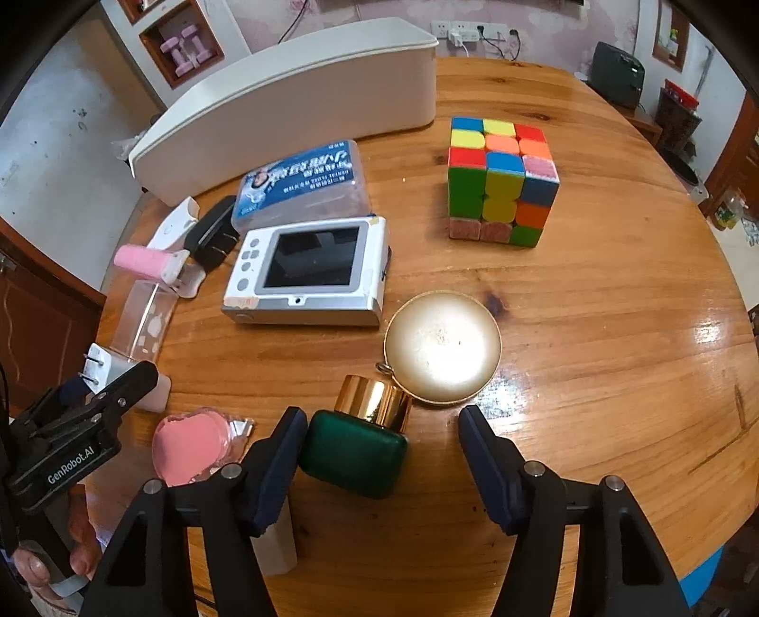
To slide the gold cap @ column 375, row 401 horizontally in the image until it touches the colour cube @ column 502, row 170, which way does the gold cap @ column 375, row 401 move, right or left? Right.
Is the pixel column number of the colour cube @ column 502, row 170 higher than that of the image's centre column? Yes.
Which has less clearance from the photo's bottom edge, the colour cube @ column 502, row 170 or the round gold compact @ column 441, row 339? The round gold compact.
